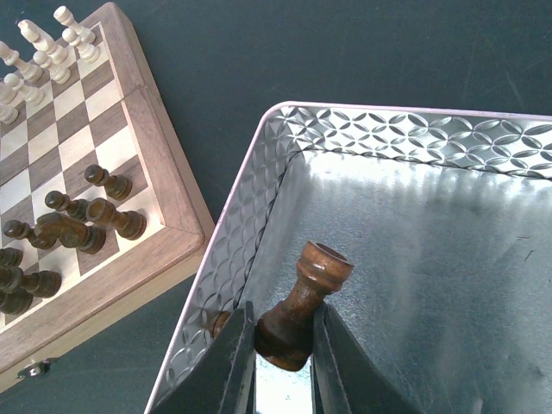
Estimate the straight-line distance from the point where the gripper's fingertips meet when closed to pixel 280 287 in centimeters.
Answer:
8.3

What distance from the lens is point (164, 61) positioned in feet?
0.966

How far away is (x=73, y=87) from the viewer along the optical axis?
0.284 meters

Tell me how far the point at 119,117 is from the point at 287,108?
0.144 metres

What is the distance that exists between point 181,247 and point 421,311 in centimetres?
12.5

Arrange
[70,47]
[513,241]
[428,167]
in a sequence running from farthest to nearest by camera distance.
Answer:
[70,47], [428,167], [513,241]

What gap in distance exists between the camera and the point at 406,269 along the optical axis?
162mm

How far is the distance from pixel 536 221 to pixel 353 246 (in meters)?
0.082

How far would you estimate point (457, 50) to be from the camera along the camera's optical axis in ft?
0.652

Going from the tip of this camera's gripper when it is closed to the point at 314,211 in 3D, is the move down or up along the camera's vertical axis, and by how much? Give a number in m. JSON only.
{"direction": "up", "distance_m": 0.031}

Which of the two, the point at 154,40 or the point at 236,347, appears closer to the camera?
the point at 236,347

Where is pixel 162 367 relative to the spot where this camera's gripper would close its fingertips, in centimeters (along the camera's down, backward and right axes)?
(2.9, -3.6, -4.6)

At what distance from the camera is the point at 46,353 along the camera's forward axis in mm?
203

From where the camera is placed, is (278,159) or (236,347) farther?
(278,159)

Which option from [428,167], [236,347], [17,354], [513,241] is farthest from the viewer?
[17,354]

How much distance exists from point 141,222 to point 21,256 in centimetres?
10.0

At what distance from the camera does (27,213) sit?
242 mm

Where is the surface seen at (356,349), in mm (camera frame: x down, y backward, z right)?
(28, -66, 17)

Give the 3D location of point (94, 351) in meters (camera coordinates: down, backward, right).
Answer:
(0.089, -0.208, -0.111)

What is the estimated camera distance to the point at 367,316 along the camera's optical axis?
0.160m

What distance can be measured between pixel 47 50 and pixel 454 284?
360mm

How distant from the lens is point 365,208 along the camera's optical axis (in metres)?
0.180

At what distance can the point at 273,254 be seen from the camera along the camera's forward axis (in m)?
0.187

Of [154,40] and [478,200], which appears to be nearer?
[478,200]

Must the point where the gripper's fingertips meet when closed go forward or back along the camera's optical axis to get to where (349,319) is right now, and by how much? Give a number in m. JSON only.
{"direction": "forward", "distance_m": 0.067}

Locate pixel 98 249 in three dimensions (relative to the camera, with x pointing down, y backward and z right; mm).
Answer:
(25, -204, -106)

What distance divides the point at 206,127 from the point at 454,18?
17.6 cm
